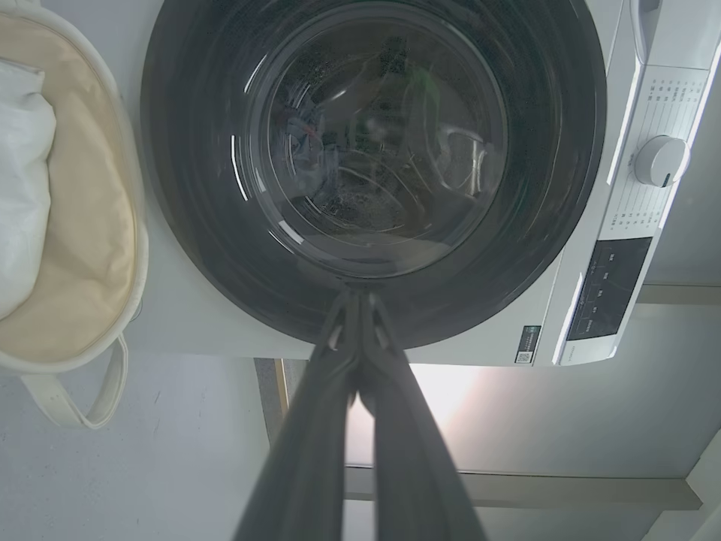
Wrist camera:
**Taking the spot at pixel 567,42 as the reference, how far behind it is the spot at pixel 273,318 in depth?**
roughly 14.6 cm

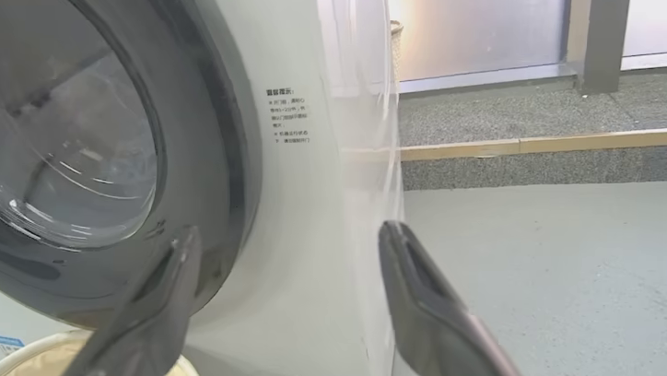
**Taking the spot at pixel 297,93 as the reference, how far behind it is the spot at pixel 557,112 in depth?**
roughly 77.7 cm

